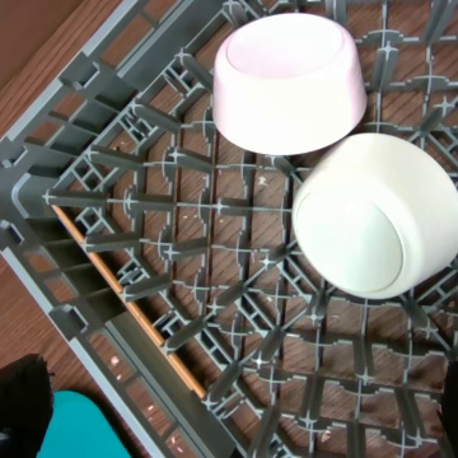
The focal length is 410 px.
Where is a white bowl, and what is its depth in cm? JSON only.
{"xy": [378, 210], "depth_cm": 24.8}
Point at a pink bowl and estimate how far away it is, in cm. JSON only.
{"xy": [290, 87], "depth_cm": 26.4}
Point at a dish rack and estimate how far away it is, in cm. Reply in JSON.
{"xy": [258, 364], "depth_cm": 38.5}
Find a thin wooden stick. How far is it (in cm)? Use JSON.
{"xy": [180, 368], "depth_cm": 38.5}
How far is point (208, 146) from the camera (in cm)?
39.8
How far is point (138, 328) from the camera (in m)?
0.392
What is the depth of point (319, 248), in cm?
29.1
